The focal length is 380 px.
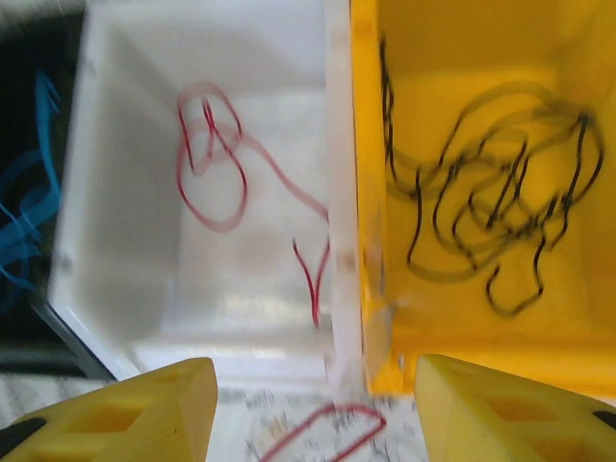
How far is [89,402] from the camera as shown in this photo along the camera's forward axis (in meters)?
0.068

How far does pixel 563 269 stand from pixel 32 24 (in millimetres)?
286

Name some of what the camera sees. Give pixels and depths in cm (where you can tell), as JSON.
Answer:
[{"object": "yellow bin", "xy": [452, 337], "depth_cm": 18.8}, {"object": "red cable", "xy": [242, 178]}, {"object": "white bin", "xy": [116, 290], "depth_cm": 16.9}]

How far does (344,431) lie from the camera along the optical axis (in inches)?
7.67

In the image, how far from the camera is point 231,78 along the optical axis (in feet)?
0.701

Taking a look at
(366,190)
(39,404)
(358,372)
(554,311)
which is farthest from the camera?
(39,404)

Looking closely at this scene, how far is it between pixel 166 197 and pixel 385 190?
0.449 ft

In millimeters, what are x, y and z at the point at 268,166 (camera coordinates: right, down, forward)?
(-26, -39, 226)

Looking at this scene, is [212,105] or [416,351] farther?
[212,105]

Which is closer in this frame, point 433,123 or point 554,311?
point 554,311

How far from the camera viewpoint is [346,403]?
0.196m

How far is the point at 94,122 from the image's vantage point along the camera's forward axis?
0.163 m

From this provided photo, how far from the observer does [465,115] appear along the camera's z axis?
20.8cm

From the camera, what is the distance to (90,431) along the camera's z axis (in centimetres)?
6.1

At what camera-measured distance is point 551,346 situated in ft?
0.514

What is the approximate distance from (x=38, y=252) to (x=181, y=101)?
0.399 ft

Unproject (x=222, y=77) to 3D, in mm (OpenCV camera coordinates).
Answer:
(-50, -87, 213)

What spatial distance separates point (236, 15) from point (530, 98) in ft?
0.525
